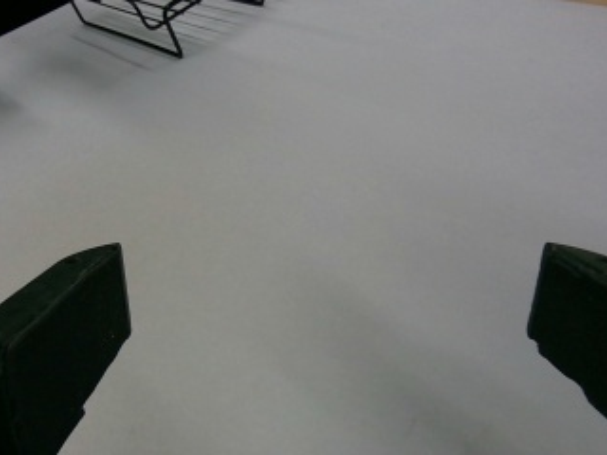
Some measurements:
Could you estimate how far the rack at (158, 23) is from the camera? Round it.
42 cm
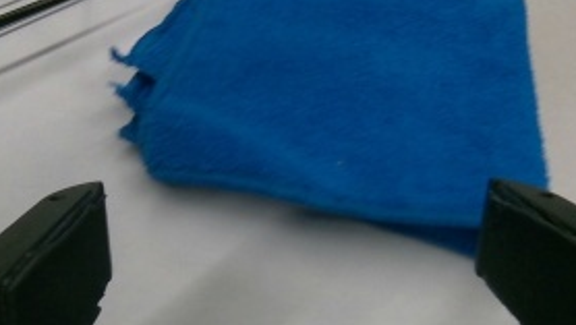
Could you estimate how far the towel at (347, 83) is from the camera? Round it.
18 cm
